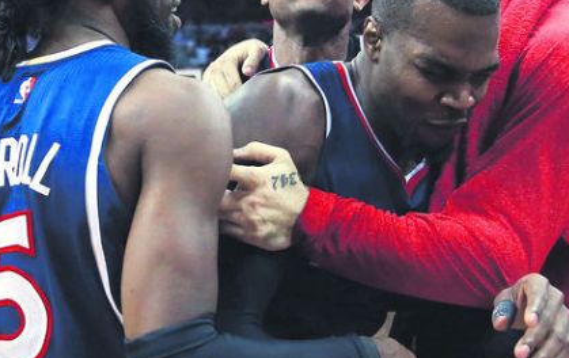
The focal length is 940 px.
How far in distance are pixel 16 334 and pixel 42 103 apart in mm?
401

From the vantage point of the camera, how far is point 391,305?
2065 mm

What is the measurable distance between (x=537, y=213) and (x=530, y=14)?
20.1 inches

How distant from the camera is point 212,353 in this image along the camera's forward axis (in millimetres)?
1554

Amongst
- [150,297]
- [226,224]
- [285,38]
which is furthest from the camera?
[285,38]

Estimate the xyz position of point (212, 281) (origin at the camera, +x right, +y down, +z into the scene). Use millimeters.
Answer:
(-120, 170, 1581)

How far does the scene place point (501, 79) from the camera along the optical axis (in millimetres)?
2137

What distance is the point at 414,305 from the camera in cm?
209

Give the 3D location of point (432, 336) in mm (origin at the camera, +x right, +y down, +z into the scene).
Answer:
(331, 354, 2113)

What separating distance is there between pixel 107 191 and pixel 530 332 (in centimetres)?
86

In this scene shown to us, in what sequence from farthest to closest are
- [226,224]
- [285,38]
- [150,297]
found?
[285,38]
[226,224]
[150,297]

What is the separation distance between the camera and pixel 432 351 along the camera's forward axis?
2.10m

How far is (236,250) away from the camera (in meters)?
1.86

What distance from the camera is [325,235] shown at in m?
1.86

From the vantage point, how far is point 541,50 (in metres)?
2.12

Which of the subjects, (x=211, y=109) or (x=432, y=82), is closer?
(x=211, y=109)

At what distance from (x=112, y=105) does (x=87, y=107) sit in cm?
5

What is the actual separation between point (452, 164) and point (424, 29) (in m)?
0.37

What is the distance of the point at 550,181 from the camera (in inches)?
79.6

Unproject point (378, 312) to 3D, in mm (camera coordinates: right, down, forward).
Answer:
(204, 290, 2055)

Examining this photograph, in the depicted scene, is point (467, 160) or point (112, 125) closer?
point (112, 125)

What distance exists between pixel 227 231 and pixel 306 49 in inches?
67.6
